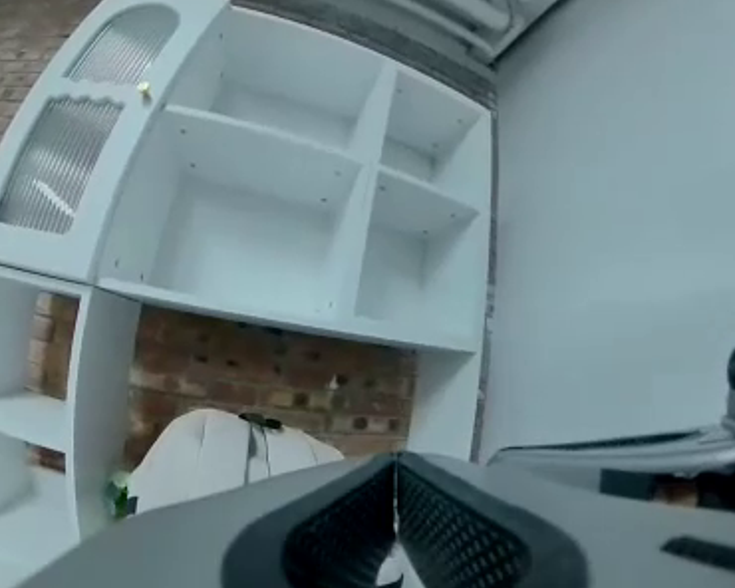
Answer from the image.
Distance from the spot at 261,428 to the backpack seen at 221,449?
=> 8.5 cm
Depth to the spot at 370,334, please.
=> 51.1 cm
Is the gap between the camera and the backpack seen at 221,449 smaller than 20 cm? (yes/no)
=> no
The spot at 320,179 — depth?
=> 63.6 cm
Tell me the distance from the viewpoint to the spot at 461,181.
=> 74.9 cm
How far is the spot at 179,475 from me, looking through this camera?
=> 32.4 cm
